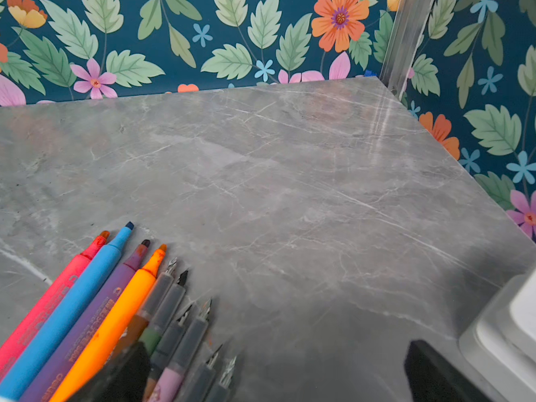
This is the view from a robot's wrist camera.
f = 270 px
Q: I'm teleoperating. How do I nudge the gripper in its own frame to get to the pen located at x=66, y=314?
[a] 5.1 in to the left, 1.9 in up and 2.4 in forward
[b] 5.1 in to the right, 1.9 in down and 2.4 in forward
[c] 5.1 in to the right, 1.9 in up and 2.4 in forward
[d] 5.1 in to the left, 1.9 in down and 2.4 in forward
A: [d] 5.1 in to the left, 1.9 in down and 2.4 in forward
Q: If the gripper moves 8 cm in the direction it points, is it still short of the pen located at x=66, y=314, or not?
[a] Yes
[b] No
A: [b] No
